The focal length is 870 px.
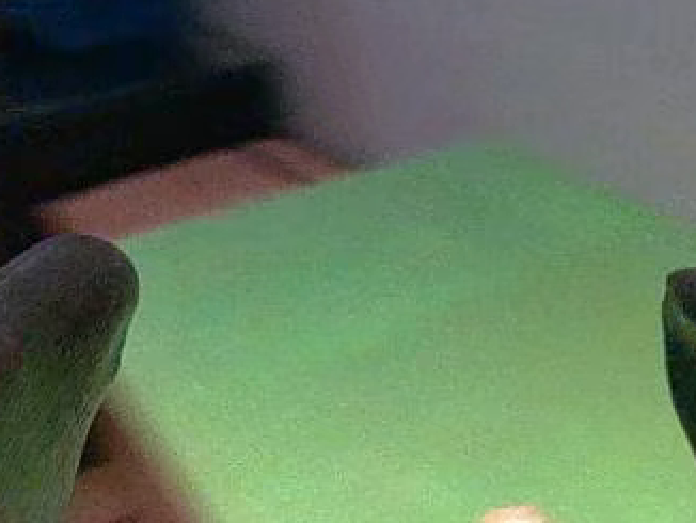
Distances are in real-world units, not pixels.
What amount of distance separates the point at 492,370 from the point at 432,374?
1.38 inches

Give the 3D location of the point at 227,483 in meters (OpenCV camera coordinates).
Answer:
(-0.061, 0.112, 0.446)

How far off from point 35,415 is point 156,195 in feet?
2.906

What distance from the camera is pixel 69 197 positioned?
95.4 centimetres

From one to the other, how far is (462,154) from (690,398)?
70.8 centimetres

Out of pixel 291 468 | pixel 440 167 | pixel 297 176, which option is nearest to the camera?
pixel 291 468

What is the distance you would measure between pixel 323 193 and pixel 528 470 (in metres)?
0.361

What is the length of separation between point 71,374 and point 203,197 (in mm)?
858

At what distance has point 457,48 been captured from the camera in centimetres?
82.2

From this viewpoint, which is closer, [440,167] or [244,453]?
[244,453]

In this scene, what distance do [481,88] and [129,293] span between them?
752 millimetres

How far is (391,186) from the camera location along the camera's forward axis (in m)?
0.753

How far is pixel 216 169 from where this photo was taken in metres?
0.992

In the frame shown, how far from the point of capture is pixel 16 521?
0.075 metres

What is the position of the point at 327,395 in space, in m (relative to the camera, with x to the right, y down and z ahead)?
(-0.012, 0.076, 0.503)

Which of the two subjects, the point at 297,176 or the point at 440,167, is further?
the point at 297,176

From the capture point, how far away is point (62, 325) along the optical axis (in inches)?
3.24

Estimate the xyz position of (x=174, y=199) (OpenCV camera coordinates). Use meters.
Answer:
(-0.186, -0.066, 0.926)

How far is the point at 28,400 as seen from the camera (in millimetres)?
74

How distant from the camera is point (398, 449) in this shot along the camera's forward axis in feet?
1.530

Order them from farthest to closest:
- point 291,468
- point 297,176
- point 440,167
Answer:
point 297,176, point 440,167, point 291,468

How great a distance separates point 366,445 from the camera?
46.8cm
